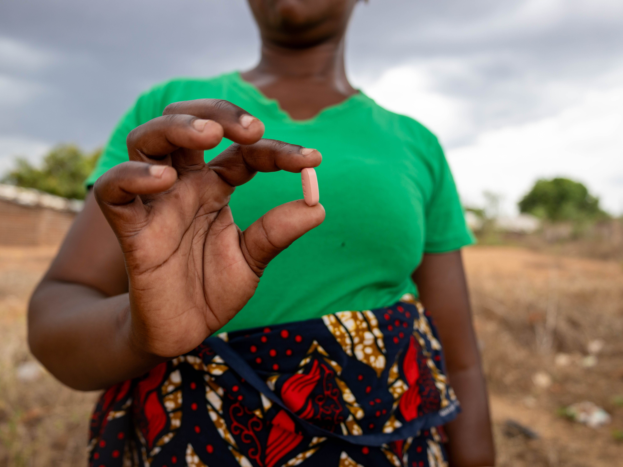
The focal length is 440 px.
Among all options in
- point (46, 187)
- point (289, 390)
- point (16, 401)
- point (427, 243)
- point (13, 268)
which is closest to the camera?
point (289, 390)

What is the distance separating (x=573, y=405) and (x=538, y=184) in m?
37.9

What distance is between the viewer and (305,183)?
674mm

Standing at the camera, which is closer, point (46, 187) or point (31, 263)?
point (31, 263)

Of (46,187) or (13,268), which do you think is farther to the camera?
(46,187)

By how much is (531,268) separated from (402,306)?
8217 mm

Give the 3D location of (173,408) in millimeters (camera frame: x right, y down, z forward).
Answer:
(-276, 350, 884)

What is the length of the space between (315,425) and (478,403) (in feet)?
2.15

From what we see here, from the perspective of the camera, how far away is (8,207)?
14556mm

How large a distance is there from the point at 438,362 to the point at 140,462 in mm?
756

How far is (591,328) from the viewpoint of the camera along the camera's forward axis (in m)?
4.56

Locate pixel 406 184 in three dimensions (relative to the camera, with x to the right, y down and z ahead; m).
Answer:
(0.23, -0.12, 1.08)

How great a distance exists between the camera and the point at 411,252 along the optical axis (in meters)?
1.07

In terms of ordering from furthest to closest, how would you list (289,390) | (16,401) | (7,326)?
(7,326)
(16,401)
(289,390)

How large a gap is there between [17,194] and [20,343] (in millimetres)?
14005

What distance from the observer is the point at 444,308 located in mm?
1319

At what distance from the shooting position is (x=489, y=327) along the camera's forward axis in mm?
4692

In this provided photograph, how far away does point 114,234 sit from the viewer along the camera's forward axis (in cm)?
95

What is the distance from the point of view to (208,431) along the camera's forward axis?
86 cm

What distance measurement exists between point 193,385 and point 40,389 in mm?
2676

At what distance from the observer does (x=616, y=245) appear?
10.5 m

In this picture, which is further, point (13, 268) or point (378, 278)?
point (13, 268)

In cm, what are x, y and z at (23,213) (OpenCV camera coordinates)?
(-966, -69, 1478)
